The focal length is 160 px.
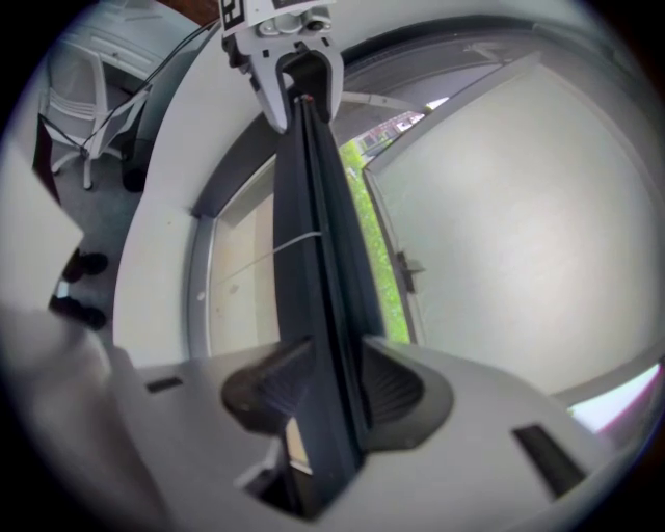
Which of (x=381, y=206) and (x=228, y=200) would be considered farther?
(x=228, y=200)

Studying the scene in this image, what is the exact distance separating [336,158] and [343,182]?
3.5 cm

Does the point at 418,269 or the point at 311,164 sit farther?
the point at 418,269

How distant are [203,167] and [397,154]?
70.5 cm

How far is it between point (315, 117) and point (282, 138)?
0.103 m

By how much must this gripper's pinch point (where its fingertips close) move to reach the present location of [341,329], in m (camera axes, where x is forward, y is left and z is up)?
(0.019, -0.011, -0.004)

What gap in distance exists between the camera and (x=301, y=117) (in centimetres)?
23.2

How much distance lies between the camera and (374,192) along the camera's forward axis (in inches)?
18.86

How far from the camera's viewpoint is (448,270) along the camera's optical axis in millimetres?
336

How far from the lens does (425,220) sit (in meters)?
0.389

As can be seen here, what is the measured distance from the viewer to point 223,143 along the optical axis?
0.376 m

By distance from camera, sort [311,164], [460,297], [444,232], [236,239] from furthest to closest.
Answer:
[236,239] > [444,232] > [460,297] > [311,164]

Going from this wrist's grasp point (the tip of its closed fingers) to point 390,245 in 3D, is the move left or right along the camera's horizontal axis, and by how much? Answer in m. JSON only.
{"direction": "right", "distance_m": 0.157}

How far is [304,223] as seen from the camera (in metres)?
0.157

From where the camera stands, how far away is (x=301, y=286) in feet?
0.496

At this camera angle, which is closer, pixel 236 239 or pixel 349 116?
pixel 349 116

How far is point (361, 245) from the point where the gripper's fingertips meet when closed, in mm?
77

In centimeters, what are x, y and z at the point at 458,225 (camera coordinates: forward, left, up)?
(32.0, -30.0, 8.9)

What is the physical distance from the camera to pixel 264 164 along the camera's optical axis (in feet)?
1.515

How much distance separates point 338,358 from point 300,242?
0.116 metres

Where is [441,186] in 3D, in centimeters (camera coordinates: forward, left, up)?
(35.4, -28.5, 20.6)

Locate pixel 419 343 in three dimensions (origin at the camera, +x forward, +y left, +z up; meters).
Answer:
(0.328, -0.202, -0.197)

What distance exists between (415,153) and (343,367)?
0.581 m

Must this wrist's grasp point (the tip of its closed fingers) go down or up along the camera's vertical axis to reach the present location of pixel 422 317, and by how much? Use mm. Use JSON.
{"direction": "down", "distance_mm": 89}

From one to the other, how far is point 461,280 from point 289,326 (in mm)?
379

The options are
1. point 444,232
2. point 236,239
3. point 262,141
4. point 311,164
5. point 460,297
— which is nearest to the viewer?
point 311,164

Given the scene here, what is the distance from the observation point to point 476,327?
26.9cm
